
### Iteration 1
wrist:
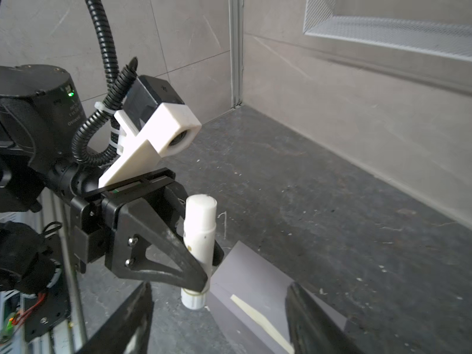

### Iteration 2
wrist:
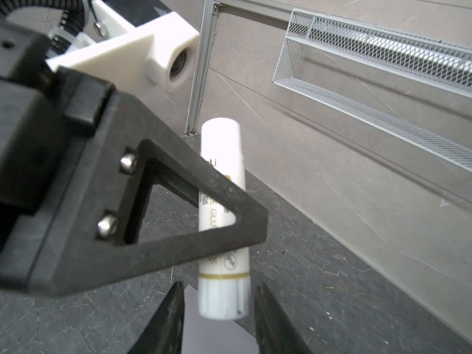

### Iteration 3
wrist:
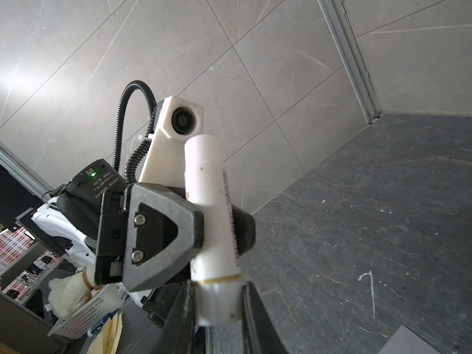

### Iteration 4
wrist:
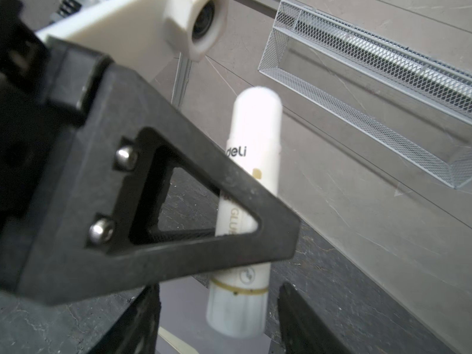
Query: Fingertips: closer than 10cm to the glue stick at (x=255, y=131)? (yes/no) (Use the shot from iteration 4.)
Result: Yes.
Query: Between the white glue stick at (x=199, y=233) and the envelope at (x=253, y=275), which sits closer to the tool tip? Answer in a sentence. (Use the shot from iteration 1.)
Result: That's the white glue stick.
